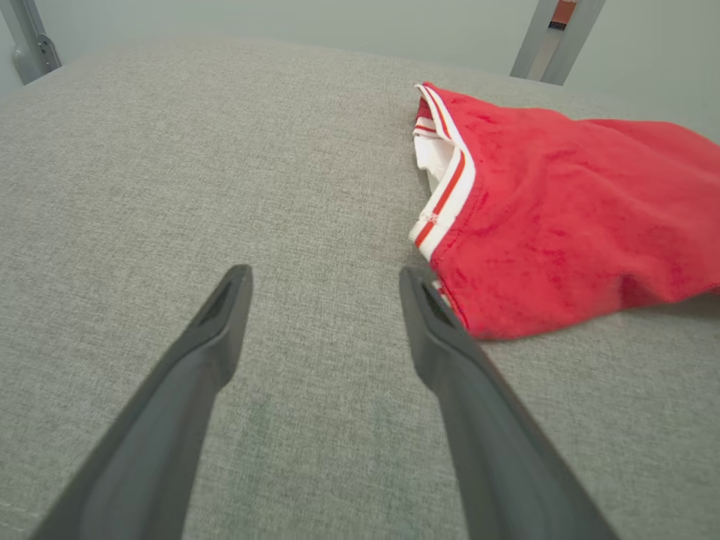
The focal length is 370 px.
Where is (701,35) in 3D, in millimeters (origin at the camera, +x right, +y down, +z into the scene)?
(556, -380, 606)

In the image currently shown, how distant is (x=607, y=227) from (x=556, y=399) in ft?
0.29

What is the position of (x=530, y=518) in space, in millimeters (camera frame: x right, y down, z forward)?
(24, 35, 55)

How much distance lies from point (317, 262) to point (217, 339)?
0.11 meters

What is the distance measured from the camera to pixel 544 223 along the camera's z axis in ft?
0.62

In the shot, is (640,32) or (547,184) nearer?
(547,184)

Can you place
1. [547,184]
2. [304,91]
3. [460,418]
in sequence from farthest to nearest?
[304,91] → [547,184] → [460,418]

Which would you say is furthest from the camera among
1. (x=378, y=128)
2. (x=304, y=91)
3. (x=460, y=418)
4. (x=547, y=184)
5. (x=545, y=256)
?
(x=304, y=91)

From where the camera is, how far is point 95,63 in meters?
0.32

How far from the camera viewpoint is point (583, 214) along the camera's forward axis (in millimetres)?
193

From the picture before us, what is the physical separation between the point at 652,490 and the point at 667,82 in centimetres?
78.8

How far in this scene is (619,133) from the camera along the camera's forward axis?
24.4cm

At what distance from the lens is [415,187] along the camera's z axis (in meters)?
0.23

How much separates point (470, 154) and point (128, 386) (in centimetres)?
20.8

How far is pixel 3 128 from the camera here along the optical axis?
0.23 m

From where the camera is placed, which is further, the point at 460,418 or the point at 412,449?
the point at 412,449

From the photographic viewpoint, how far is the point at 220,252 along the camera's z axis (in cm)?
17.9

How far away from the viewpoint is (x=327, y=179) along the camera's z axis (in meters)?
0.22

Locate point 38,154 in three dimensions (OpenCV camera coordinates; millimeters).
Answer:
(-209, -76, 209)

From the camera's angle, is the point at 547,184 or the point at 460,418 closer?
the point at 460,418

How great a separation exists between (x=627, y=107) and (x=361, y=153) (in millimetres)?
299

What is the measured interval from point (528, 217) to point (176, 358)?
0.17 metres

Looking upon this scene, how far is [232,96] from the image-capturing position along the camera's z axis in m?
0.28
